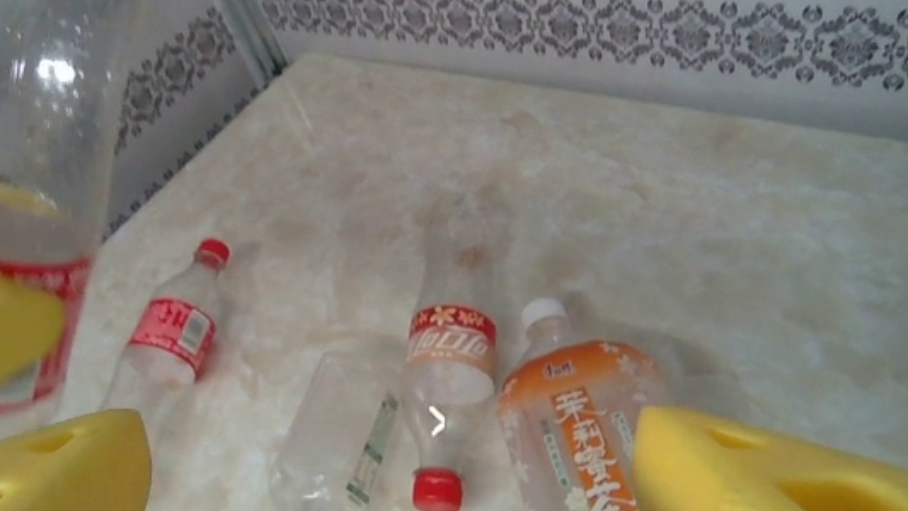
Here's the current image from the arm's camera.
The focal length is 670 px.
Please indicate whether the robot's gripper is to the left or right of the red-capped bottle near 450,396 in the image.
left

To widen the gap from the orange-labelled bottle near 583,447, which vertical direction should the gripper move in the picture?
up

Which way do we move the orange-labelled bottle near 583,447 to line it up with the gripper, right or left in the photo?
left

